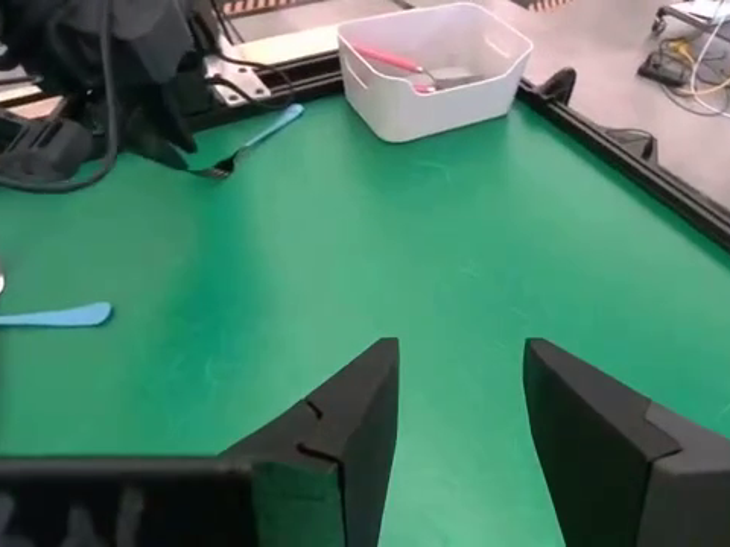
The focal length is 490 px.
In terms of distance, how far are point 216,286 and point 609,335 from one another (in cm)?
32.2

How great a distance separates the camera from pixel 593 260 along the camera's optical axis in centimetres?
43.2

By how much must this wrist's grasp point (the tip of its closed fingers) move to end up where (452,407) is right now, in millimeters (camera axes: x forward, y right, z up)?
(234, 40, -76)

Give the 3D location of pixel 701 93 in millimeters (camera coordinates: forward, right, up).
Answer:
(2285, 1680, 903)

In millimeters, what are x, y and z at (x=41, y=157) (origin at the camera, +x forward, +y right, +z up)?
(303, -185, 67)

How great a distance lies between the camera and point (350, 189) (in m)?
0.503

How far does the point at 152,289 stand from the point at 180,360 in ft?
0.257

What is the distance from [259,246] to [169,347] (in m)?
0.116

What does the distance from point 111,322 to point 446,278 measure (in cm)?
26.7

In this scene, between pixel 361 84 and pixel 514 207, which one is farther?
pixel 361 84

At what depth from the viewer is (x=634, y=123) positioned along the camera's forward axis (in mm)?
2112

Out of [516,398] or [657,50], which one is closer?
[516,398]

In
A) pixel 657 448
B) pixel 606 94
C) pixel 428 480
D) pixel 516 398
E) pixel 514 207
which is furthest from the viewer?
pixel 606 94

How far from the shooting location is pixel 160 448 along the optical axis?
33.1 centimetres

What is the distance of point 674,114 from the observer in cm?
216.7

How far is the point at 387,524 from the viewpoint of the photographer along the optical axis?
0.294 metres

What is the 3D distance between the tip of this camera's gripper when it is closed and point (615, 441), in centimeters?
4.6

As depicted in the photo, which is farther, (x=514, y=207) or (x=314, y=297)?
(x=514, y=207)

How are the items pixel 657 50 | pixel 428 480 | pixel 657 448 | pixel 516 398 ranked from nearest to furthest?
pixel 657 448 → pixel 428 480 → pixel 516 398 → pixel 657 50

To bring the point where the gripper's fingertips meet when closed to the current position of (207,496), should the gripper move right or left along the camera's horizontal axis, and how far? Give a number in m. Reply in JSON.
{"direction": "left", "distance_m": 0.033}

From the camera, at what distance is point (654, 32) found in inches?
107.04

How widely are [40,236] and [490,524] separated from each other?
0.441m

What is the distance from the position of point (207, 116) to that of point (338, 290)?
0.285 meters

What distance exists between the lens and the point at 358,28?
57.5cm

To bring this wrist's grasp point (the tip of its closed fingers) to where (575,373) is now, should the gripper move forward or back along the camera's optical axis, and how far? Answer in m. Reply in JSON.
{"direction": "back", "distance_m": 0.025}

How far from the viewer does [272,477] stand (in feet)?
0.130

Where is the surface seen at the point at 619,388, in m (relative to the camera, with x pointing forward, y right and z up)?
(0.075, 0.041, -0.019)
